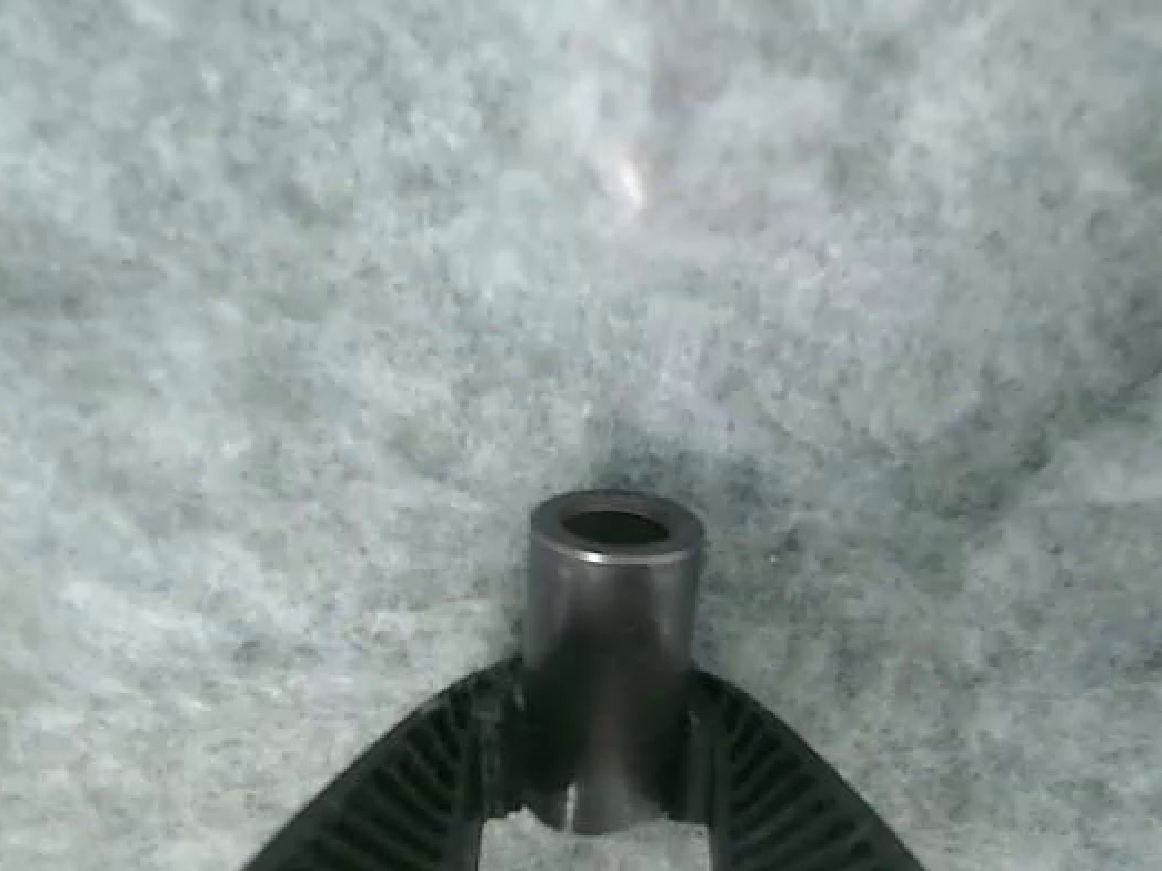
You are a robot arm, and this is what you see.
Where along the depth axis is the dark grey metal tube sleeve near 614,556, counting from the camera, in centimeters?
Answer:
The depth is 9.8 centimeters.
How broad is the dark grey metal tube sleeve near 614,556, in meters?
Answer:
The dark grey metal tube sleeve near 614,556: about 0.018 meters.
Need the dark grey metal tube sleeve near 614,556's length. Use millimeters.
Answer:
I'd guess 38 millimeters.
